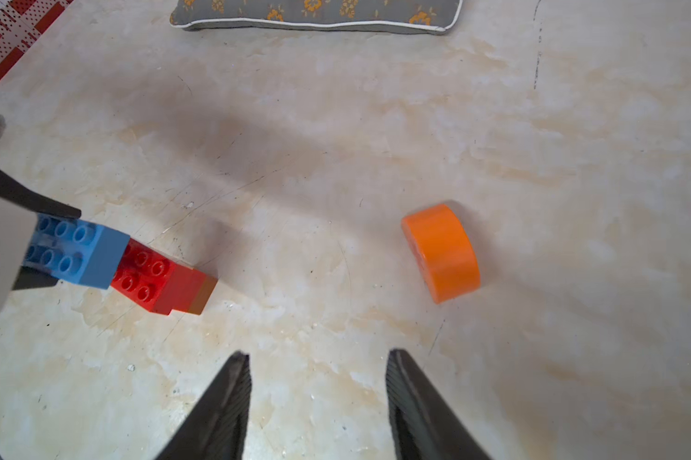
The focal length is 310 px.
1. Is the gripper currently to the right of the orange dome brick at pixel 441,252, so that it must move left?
No
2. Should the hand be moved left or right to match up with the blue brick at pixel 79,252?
From what I can see, left.
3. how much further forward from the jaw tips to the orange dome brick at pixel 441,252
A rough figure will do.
Approximately 11 cm.
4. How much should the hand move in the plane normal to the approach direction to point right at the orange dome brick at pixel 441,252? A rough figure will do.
Move the gripper 8 cm right and 4 cm down.
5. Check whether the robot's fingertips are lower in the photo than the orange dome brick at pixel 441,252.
Yes.
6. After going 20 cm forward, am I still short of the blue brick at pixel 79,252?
No
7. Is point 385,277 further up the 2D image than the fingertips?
Yes.
